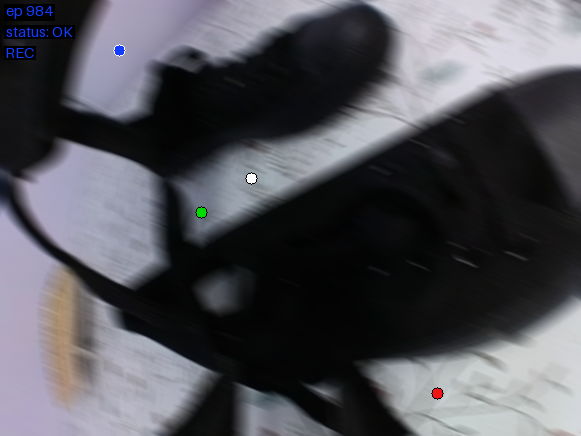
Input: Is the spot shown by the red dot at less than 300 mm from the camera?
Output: Yes
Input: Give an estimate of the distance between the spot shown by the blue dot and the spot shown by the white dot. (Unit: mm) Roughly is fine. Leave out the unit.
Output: 503
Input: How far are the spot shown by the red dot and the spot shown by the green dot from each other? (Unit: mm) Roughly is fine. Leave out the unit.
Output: 206
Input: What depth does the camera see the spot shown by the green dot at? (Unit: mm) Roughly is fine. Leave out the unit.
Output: 243
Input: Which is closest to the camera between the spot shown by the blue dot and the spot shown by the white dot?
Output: spot shown by the white dot
